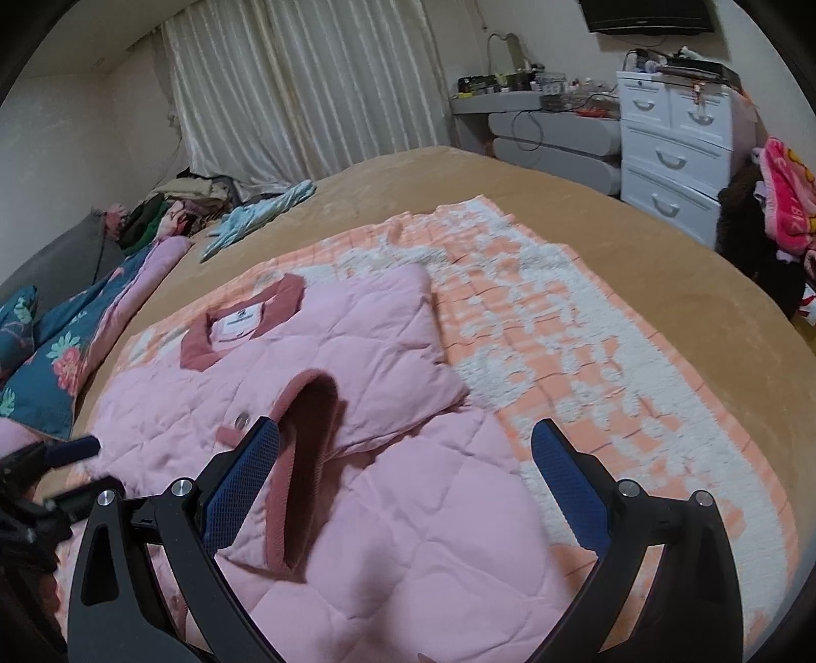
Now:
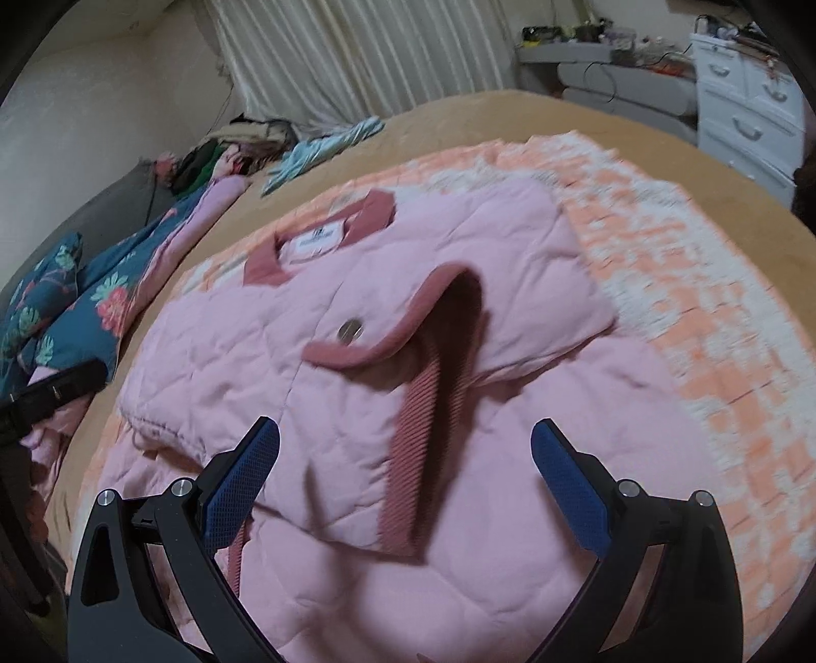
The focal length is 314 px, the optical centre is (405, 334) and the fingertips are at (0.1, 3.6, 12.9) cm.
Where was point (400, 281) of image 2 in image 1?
[274, 385]
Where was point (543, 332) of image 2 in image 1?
[386, 416]
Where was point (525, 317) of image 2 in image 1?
[372, 405]
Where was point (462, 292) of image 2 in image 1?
[321, 389]
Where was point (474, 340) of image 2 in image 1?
[331, 424]
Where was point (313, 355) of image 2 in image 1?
[222, 437]
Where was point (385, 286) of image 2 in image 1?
[263, 389]
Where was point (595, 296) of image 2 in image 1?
[438, 380]
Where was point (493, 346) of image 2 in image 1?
[348, 428]
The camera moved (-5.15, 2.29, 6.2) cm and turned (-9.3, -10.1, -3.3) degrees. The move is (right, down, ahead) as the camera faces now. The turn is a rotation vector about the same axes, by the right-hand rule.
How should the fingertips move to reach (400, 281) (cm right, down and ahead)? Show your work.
Match in image 1: (274, 385)
Lens distortion: too large to triangulate
Depth by eye: about 18.5 cm
Right of the camera = (x - centre x) * depth / focal length = (400 - 405) * 18.5 / 314 = -0.3 cm
Down from the camera = (y - centre y) * depth / focal length = (281 - 334) * 18.5 / 314 = -3.1 cm
From the fingertips = (right, down, depth) - fingertips = (-0.3, -3.1, 18.5) - (0.1, 3.6, 12.9) = (-0.4, -6.7, 5.6) cm
Between the fingers? no
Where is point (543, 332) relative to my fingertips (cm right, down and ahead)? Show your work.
Match in image 1: (386, 416)
Lens distortion: too large to triangulate
Depth by eye: about 15.8 cm
Right of the camera: about 7.5 cm
Down from the camera: about -0.1 cm
From the fingertips = (right, down, depth) - fingertips = (7.5, -0.1, 15.8) - (0.1, 3.6, 12.9) = (7.4, -3.7, 2.9) cm
Between the fingers? no
